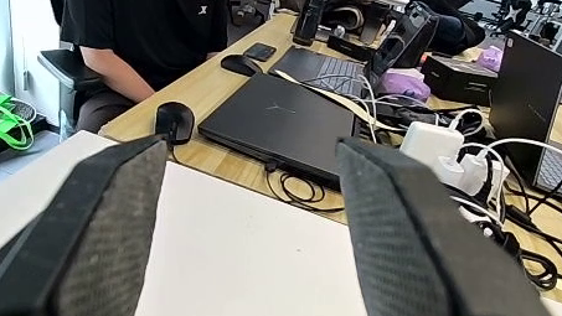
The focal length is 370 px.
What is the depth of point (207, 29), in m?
1.124
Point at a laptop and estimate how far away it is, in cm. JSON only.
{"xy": [532, 117], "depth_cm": 74.3}
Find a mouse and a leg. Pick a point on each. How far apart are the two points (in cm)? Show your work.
Mouse: at (237, 63), depth ≈ 92.9 cm
Leg: at (104, 107), depth ≈ 97.3 cm
Gap across the image ≈ 36.0 cm
Depth gap = 97.3 − 92.9 = 4.4 cm
Total distance = √(gap across the image² + depth gap²) = √(36.0² + 4.4²) = 36.3 cm
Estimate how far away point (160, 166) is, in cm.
9.6
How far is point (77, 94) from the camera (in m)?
0.974
